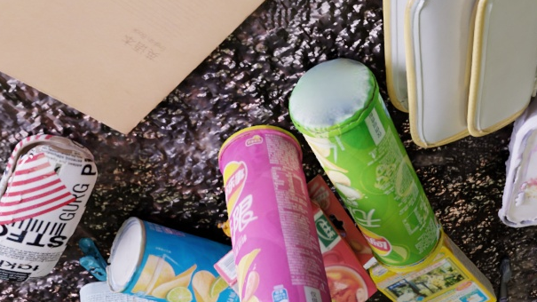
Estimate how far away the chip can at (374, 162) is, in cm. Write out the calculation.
Edge pixels: (318, 64), (408, 267)
True size parallel to the image plane ≈ 18.8 cm
Size in pixels = √((408 - 318)² + (267 - 64)²) = 222 px
Focal length ≈ 810 px
Distance from the camera = focal length · true size / size in pixels = 810 · 18.8 / 222 = 68.6 cm
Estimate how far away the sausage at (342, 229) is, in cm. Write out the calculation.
Edge pixels: (218, 224), (364, 237)
True size parallel to the image plane ≈ 14.0 cm
Size in pixels = √((364 - 218)² + (237 - 224)²) = 147 px
Distance from the camera = focal length · true size / size in pixels = 810 · 14.0 / 147 = 77.1 cm
